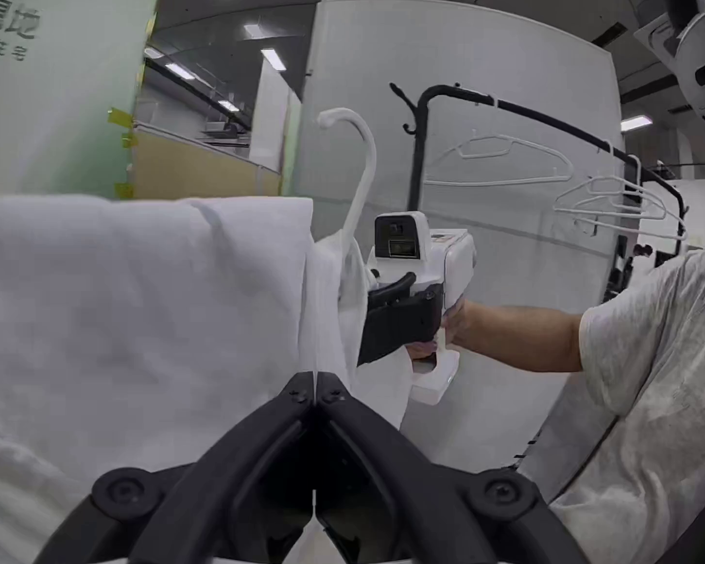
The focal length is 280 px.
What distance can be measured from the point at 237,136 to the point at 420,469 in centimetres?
723.8

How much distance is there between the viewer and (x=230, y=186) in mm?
1281

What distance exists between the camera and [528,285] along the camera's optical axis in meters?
0.800

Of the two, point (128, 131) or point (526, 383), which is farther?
point (526, 383)

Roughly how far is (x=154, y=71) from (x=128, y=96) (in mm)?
5715

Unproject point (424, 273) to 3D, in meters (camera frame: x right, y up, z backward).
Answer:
(0.061, 0.007, -0.229)

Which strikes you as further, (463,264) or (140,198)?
(140,198)

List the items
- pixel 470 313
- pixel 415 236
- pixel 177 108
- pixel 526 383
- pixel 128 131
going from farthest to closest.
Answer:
pixel 177 108 → pixel 526 383 → pixel 128 131 → pixel 470 313 → pixel 415 236

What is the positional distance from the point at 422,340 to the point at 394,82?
2.855ft

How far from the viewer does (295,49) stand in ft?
13.096

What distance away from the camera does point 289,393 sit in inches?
3.67

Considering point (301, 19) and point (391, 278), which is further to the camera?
point (301, 19)

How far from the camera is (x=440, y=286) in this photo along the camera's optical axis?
214 millimetres

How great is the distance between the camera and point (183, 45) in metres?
3.836

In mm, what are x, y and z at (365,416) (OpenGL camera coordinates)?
(5, -42, -81)

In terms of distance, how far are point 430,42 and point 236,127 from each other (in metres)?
6.552

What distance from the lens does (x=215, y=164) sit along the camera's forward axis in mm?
1109

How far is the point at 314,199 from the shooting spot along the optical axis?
87.5 cm

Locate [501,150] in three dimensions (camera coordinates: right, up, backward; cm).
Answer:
(48.1, 39.6, -72.9)

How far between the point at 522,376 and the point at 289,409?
108.4 cm

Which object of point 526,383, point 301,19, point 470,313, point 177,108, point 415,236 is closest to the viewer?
point 415,236

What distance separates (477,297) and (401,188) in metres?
0.421

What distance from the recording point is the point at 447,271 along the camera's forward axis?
23.5 cm
